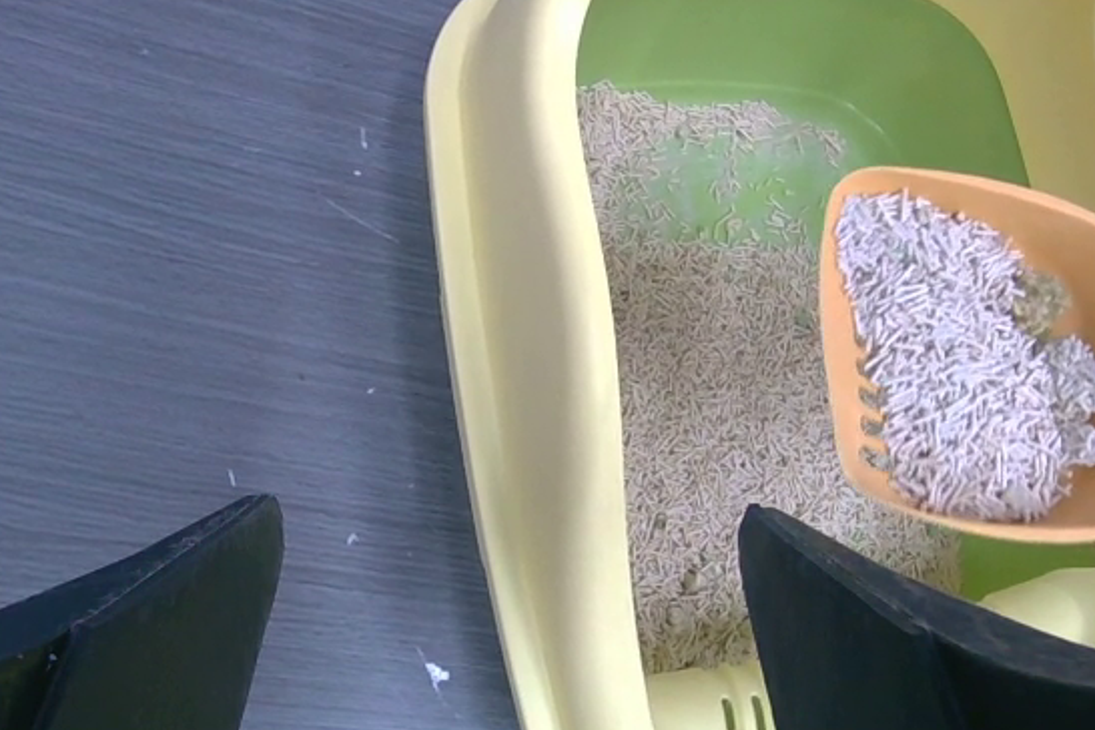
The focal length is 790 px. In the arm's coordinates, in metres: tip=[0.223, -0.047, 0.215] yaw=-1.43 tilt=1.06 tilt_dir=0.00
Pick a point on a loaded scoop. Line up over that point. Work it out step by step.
Loaded scoop: at (981, 363)
Going straight down, the gripper lands at: (399, 535)
Gap right in the image ≈ 0.152 m
Gap up in the image ≈ 0.049 m
Image right, in the arm's axes = (cos(yaw), sin(yaw)) = (cos(-1.43), sin(-1.43)) = (0.140, -0.990)
Image up, in the arm's axes = (-sin(yaw), cos(yaw)) = (0.990, 0.140)
Move = gap right × image right + gap up × image up = 0.152 × (0.140, -0.990) + 0.049 × (0.990, 0.140) = (0.070, -0.144) m
Goal = tip + move = (0.223, -0.047) + (0.070, -0.144) = (0.293, -0.191) m
Length of the move = √(0.070² + (-0.144)²) = 0.160 m
Lined up already (within 0.02 m)? 0.160 ≥ 0.02, so no
